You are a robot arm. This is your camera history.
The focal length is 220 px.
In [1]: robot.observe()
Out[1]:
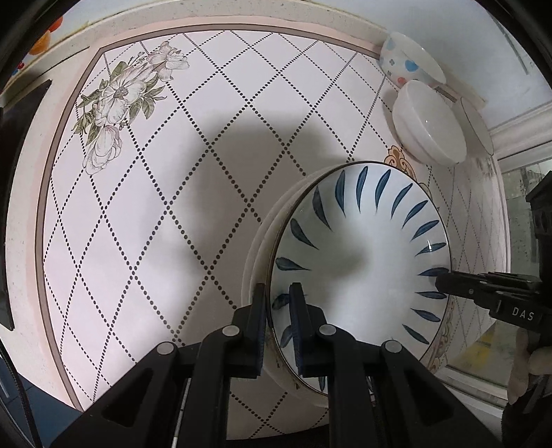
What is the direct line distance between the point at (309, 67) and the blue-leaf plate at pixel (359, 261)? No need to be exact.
Estimated: 0.26 meters.

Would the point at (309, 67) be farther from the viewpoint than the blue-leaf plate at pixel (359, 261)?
Yes

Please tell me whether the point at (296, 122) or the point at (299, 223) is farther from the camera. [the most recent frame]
The point at (296, 122) is further away.

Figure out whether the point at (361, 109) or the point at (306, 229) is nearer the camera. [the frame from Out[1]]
Going with the point at (306, 229).

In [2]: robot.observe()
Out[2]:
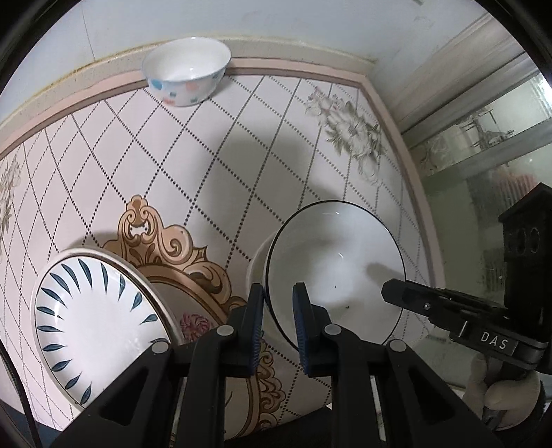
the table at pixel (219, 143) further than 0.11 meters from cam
Yes

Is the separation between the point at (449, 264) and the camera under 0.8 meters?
Yes

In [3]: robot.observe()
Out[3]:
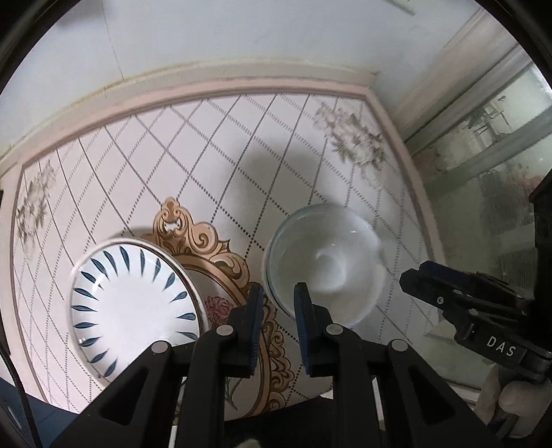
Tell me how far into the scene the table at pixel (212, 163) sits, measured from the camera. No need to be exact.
About 0.30 meters from the camera.

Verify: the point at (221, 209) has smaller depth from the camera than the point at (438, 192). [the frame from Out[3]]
Yes

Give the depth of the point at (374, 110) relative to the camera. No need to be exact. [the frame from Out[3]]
The camera is 0.41 meters from the point at (374, 110).

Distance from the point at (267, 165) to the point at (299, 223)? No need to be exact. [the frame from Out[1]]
Somewhere around 0.07 meters.

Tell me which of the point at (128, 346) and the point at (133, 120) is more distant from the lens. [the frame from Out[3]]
Farther: the point at (133, 120)

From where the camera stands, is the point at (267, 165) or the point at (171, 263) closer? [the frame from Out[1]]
Looks like the point at (171, 263).

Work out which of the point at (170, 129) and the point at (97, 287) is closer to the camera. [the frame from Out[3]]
Looks like the point at (97, 287).

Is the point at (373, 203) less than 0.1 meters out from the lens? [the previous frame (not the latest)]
No

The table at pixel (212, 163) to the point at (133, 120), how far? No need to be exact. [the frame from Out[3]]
I'd say 0.19 meters.

